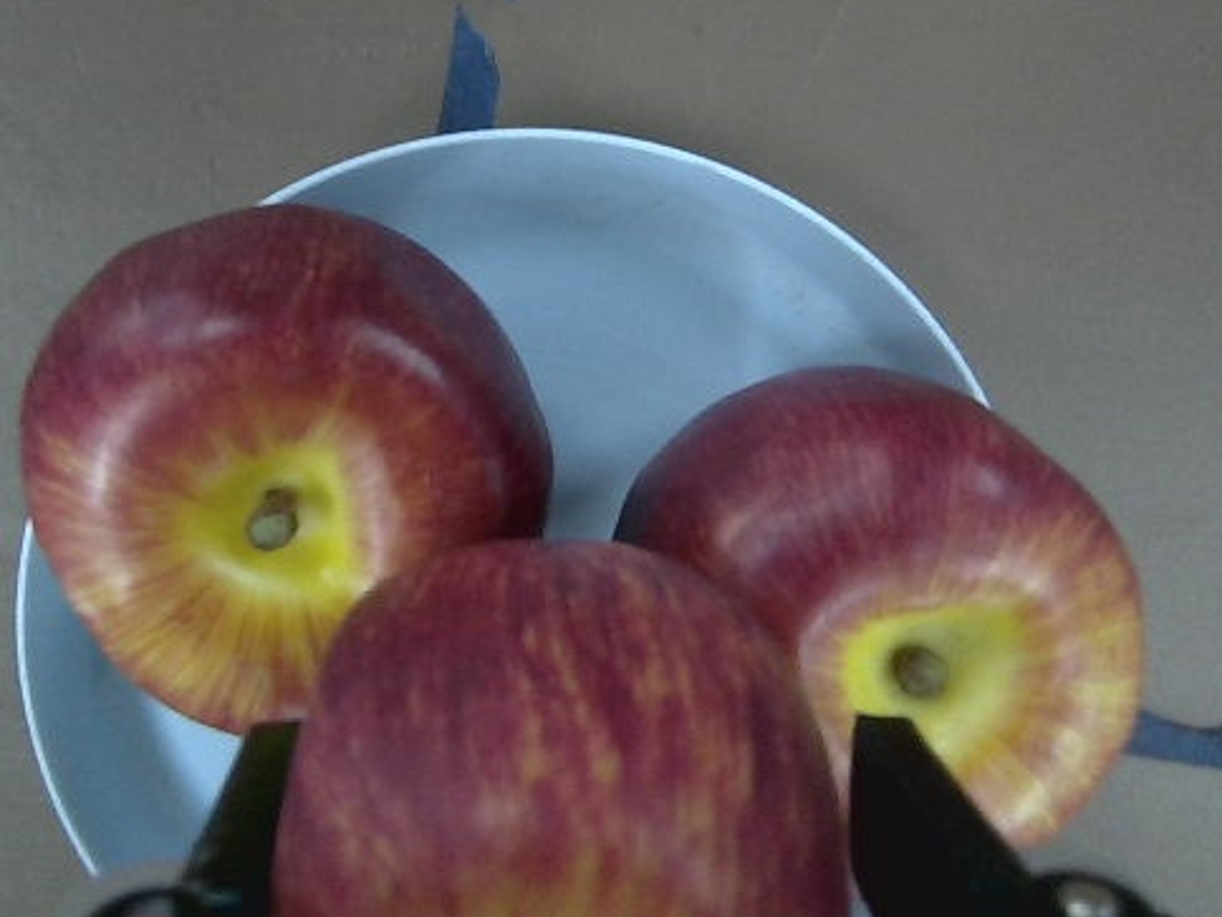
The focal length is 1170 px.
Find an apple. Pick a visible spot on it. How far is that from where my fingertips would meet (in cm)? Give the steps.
Where the fingertips would meet: at (577, 772), depth ≈ 16.0 cm
Apple: at (278, 407), depth ≈ 15.0 cm
Ahead = object depth − fingertip depth = 15.0 − 16.0 = -1.0 cm
Right of the fingertips ≈ -3.9 cm
Down from the fingertips ≈ -5.0 cm
Total distance = √(ahead² + right² + down²) = √((-1.0)² + (-3.9)² + (-5.0)²) = 6.4 cm
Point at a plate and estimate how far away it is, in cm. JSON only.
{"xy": [655, 281], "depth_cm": 21.7}
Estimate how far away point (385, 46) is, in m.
0.215
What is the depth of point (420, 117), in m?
0.217
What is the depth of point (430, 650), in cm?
12.0
